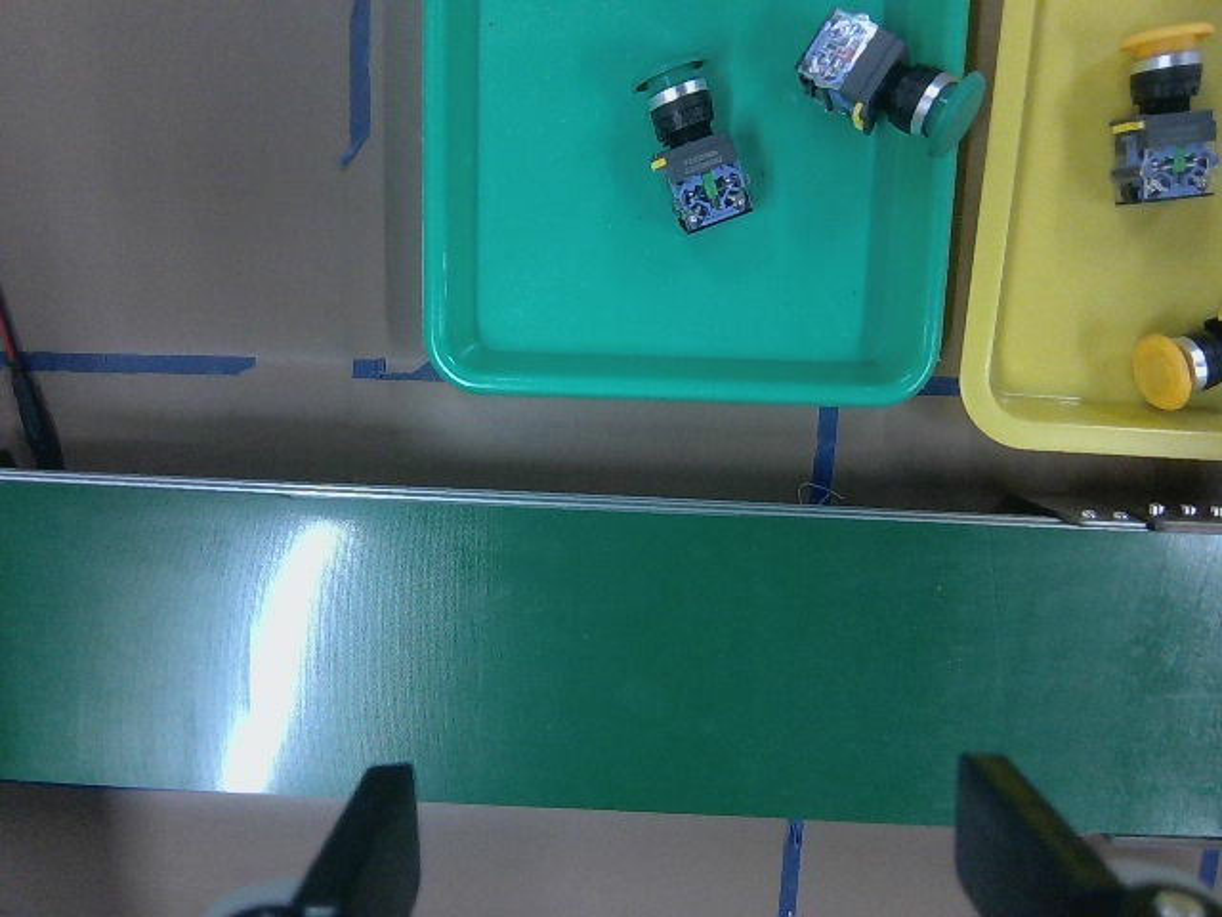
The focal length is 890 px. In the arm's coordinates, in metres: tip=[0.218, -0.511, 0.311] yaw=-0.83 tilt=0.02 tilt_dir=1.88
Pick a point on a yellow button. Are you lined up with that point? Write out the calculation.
Yellow button: at (1159, 363)
Going straight down, the gripper lands at: (654, 531)
Gap right in the picture ≈ 0.250 m
Gap up in the picture ≈ 0.070 m
Picture right, in the arm's axes = (cos(yaw), sin(yaw)) = (cos(-0.83), sin(-0.83)) = (0.675, -0.738)
Picture up, in the arm's axes = (-sin(yaw), cos(yaw)) = (0.738, 0.675)
Move = gap right × picture right + gap up × picture up = 0.250 × (0.675, -0.738) + 0.070 × (0.738, 0.675) = (0.220, -0.137) m
New position = tip + move = (0.218, -0.511) + (0.220, -0.137) = (0.438, -0.648) m
Length of the move = √(0.220² + (-0.137)²) = 0.259 m
Lined up (within 0.02 m)? 0.259 ≥ 0.02, so no
